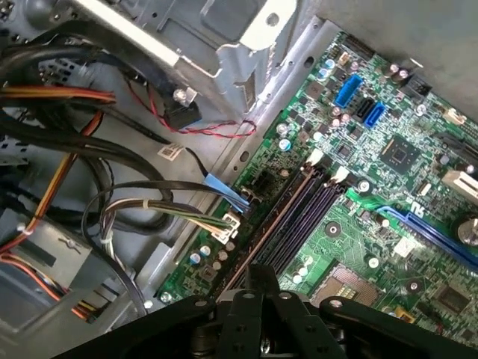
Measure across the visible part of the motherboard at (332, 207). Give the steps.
Actual size ≈ 19.2 cm
Edges: (320, 301), (356, 39)
Apparent size = √((356 - 320)² + (301 - 39)²) = 264 px
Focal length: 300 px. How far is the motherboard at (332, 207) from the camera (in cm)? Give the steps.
Depth = focal length · actual size / apparent size = 300 · 19.2 / 264 = 21.8 cm
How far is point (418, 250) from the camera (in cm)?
21.8
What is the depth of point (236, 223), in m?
0.20
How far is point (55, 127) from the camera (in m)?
0.19
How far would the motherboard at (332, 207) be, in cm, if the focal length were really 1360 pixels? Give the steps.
Depth = focal length · actual size / apparent size = 1360 · 19.2 / 264 = 98.9 cm
